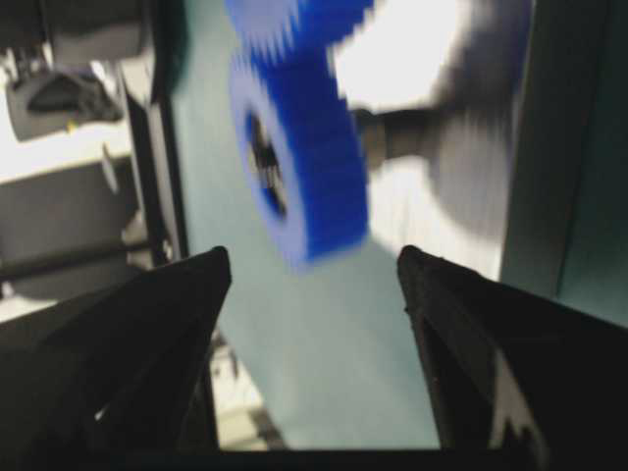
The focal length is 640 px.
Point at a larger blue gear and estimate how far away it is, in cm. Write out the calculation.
Position in the image: (301, 113)
Endpoints: (276, 67), (329, 252)
Apparent size = √((329 - 276)² + (252 - 67)²) = 192 px
True size ≈ 5.1 cm
Distance from the camera = focal length × true size / apparent size = 640 × 5.1 / 192 = 17.0 cm
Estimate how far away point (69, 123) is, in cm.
286.2
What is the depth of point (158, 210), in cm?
77.1
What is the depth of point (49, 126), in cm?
283.2
